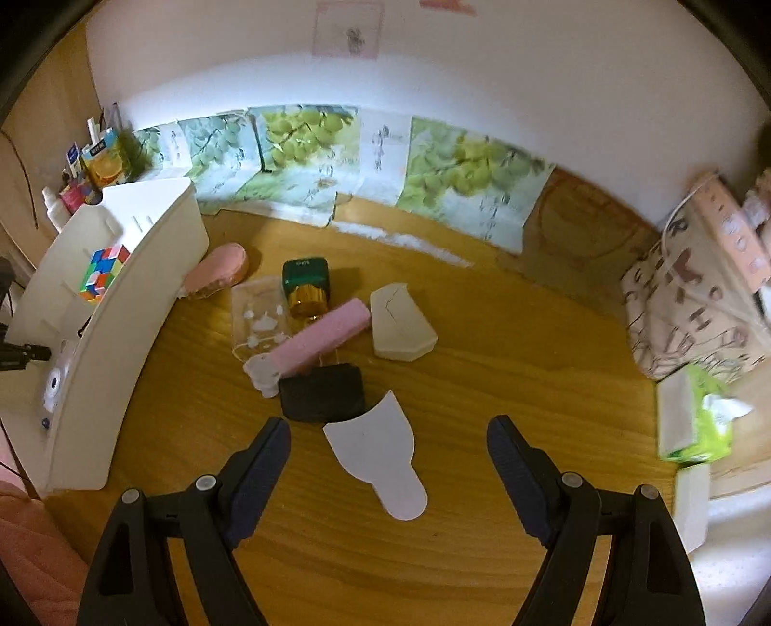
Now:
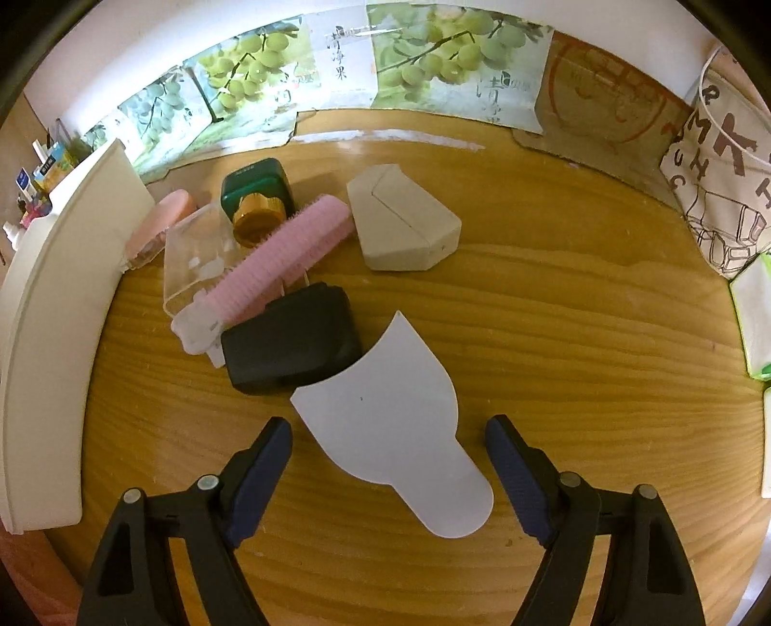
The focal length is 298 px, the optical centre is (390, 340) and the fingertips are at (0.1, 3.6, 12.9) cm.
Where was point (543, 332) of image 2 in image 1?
[477, 412]
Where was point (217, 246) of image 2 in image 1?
[268, 307]
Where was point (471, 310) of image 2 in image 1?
[433, 392]
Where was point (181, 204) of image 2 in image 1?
[239, 260]
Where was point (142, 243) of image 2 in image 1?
[203, 283]
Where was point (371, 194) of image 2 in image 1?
[385, 307]
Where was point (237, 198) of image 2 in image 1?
[295, 284]
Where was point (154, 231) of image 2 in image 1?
[214, 276]
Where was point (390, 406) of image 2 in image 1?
[378, 441]
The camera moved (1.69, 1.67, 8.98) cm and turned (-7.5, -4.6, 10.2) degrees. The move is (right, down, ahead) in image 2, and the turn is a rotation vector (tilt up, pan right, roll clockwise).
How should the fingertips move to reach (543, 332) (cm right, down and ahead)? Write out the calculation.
Same point in image 1: (477, 412)
Lens distortion: too large to triangulate
Estimated depth ≈ 13.5 cm
Right of the camera ≈ 7.6 cm
Down from the camera ≈ -0.4 cm
Offset = (right, down, depth) − fingertips = (7.6, -0.4, 13.5) − (0.1, 3.6, 12.9) = (7.5, -4.0, 0.6) cm
If I closed now, would that point be between the fingertips? no
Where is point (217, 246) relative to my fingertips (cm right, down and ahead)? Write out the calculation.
Same point in image 1: (268, 307)
Lens distortion: too large to triangulate
Estimated depth ≈ 15.8 cm
Right of the camera ≈ -10.9 cm
Down from the camera ≈ -6.0 cm
Offset = (right, down, depth) − fingertips = (-10.9, -6.0, 15.8) − (0.1, 3.6, 12.9) = (-11.0, -9.6, 2.9) cm
If I closed now, would that point be between the fingertips? no
